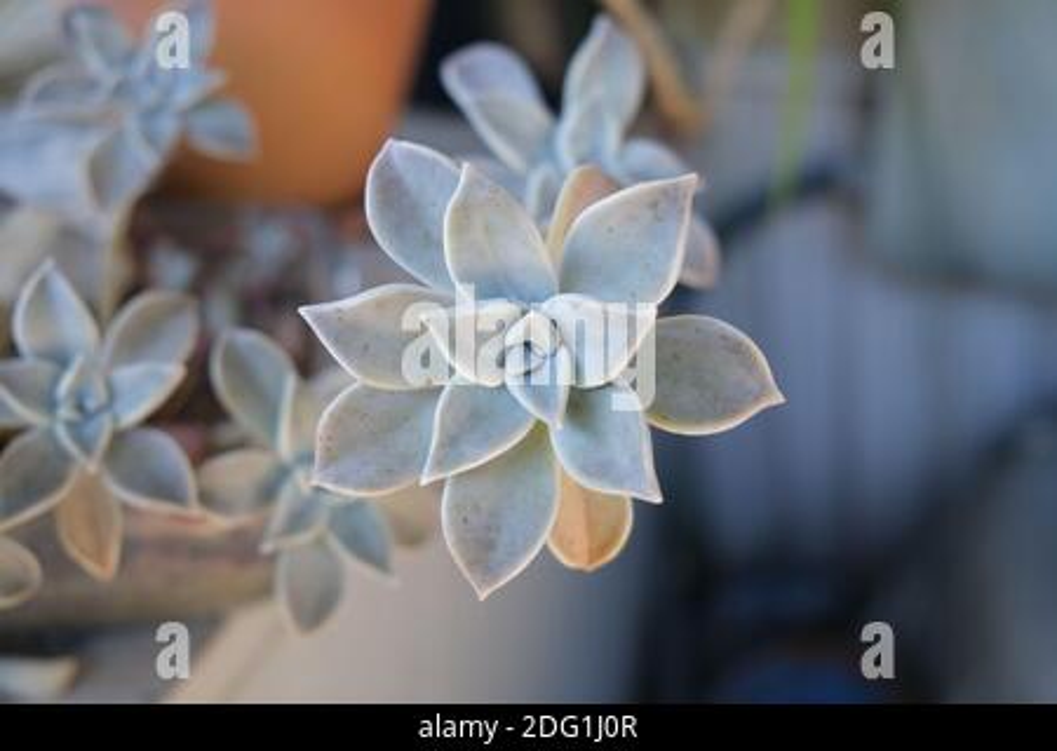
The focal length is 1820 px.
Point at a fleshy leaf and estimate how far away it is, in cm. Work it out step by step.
Location: (501, 512)
Opposite edges: (468, 578), (543, 430)
Size in the image = √((543 − 468)² + (578 − 430)²) = 166 px
True size ≈ 3.2 cm
Depth = focal length × true size / size in the image = 1820 × 3.2 / 166 = 35.1 cm
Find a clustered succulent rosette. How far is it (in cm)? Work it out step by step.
Location: (539, 371)
Opposite edges: (313, 329), (773, 386)
Size in the image = √((773 − 313)² + (386 − 329)²) = 464 px
True size ≈ 9.0 cm
Depth = focal length × true size / size in the image = 1820 × 9.0 / 464 = 35.3 cm
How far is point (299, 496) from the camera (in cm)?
44.7
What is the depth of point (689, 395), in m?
0.35
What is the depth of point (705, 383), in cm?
35.1
